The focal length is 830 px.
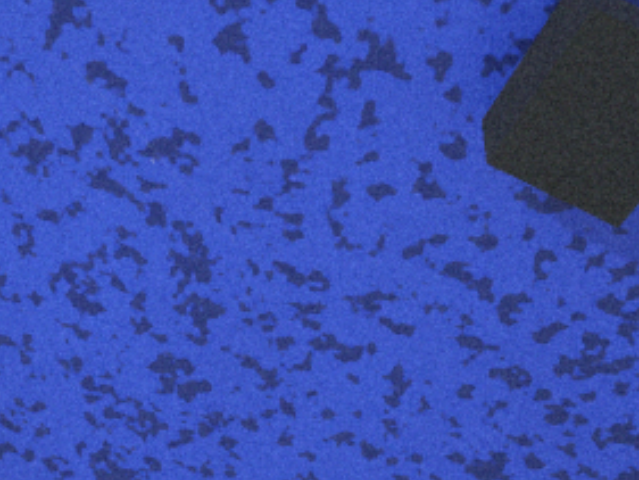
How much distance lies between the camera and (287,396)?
0.947 feet

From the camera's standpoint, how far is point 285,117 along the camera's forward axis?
0.764 feet

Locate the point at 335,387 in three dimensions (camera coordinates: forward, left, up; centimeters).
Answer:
(28.4, -0.5, -5.1)

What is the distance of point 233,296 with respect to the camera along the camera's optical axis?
268 millimetres

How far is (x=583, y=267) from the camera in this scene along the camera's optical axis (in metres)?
0.25

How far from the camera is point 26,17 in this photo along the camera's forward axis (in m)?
0.23

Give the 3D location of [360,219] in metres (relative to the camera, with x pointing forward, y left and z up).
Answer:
(0.248, -0.012, 0.006)

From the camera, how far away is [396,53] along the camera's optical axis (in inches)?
8.65

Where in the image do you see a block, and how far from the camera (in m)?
[603, 103], 0.194 m

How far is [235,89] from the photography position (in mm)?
230

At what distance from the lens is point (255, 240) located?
0.839 ft
